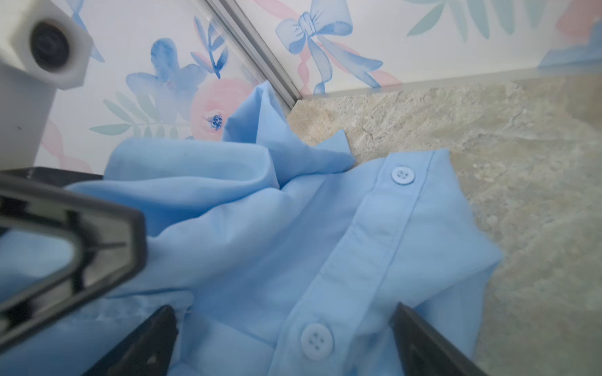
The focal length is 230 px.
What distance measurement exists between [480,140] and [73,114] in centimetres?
45.8

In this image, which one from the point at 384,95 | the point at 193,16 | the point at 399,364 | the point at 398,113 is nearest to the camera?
the point at 399,364

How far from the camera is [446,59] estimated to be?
0.254 metres

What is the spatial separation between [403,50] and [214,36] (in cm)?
29.2

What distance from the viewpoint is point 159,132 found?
0.347m

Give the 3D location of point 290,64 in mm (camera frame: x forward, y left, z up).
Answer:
(407, 20, 206)

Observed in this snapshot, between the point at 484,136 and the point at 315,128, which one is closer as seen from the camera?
the point at 484,136

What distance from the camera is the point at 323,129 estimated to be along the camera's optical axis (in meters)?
0.348

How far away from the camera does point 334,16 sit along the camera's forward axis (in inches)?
11.34

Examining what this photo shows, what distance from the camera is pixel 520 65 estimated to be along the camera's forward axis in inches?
8.78

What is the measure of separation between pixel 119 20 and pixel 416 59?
384 mm

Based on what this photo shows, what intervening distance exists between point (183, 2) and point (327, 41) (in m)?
0.226

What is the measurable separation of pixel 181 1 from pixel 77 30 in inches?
11.86

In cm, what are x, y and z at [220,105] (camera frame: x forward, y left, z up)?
(39.7, 14.4, 13.7)

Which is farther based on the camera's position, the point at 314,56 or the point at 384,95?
the point at 314,56

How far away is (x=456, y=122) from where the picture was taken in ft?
0.740

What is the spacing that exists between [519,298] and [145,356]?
19.1cm

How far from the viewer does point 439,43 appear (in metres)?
0.246

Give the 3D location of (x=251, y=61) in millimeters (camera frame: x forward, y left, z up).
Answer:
(411, 91, 216)

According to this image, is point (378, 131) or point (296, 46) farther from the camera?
point (296, 46)

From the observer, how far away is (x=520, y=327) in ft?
0.449

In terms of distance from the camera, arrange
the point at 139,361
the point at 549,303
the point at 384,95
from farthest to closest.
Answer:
the point at 384,95
the point at 549,303
the point at 139,361

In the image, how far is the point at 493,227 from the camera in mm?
168
